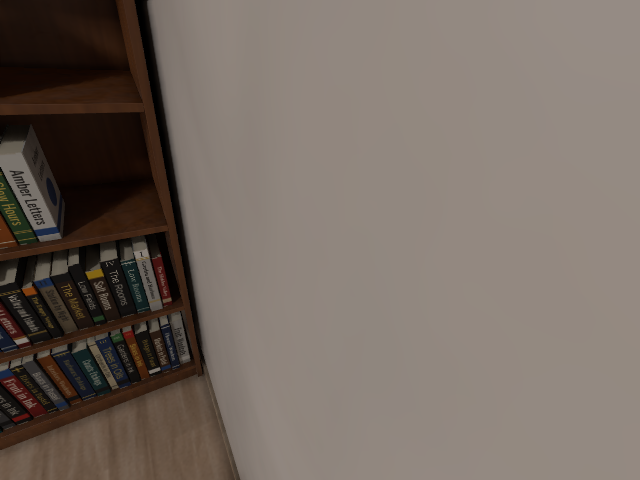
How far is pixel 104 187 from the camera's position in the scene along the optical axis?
90.2 centimetres

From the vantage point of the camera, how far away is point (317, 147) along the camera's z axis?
15.1 cm

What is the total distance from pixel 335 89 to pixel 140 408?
140.0 cm

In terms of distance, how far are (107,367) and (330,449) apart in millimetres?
1108

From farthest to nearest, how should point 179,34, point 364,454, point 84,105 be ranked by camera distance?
point 84,105
point 179,34
point 364,454

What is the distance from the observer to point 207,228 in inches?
19.54

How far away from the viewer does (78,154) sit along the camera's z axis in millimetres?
847

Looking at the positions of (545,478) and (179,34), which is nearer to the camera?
(545,478)

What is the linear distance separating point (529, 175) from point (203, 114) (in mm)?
352

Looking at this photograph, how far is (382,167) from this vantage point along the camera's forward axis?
0.114 m

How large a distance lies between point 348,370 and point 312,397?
79 mm

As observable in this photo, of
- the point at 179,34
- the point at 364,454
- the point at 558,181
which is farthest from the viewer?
the point at 179,34

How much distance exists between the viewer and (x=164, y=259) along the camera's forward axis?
1.153m

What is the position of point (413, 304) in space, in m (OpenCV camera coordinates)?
(0.034, 0.024, 0.115)

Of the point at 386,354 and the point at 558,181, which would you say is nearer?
the point at 558,181

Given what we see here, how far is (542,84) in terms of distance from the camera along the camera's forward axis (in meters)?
0.066

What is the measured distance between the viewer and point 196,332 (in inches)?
53.66

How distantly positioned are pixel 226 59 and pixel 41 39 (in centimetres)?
75.9

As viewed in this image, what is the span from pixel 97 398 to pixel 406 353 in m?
1.342

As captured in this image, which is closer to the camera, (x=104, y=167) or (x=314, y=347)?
(x=314, y=347)

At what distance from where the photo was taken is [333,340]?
0.181 meters

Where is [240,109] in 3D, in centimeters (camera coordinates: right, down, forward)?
(-6.0, -9.8, 23.7)

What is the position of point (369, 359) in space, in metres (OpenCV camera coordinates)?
(0.024, 0.057, 0.150)
